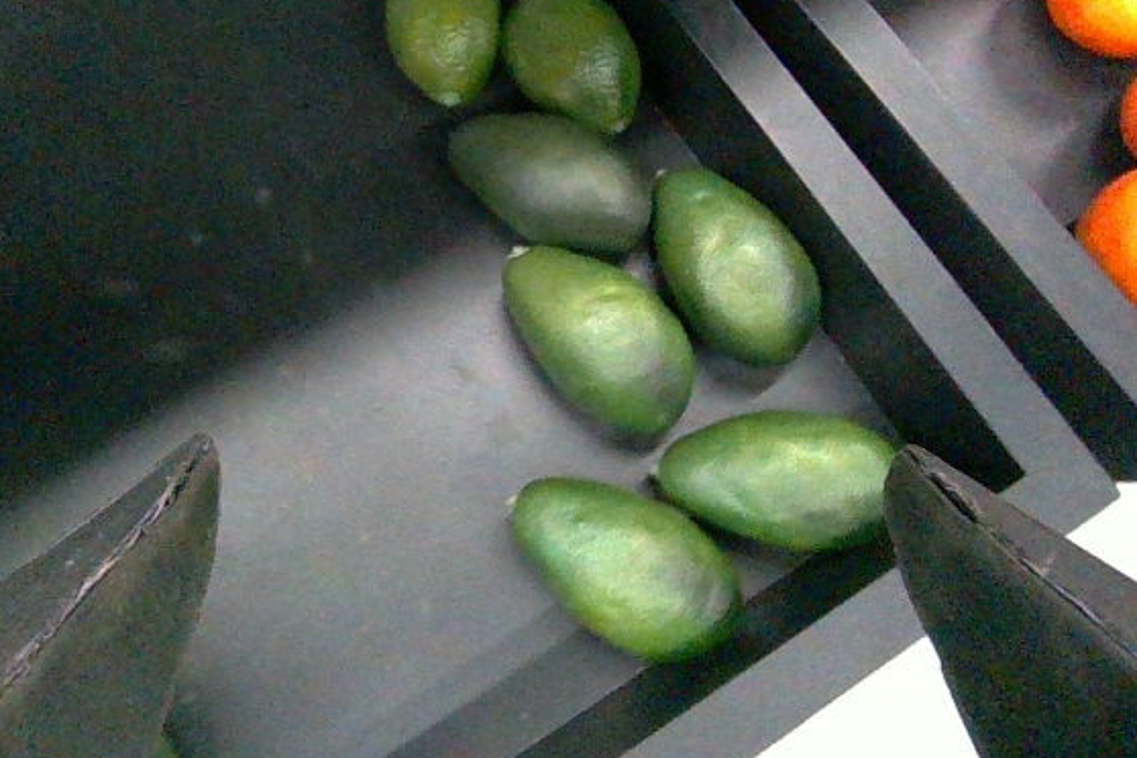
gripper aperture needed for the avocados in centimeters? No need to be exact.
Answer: 6 centimeters
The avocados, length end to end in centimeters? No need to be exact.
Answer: 10 centimeters
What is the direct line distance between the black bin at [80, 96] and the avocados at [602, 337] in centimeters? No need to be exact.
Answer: 30 centimeters
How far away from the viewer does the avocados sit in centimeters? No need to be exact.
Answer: 33 centimeters
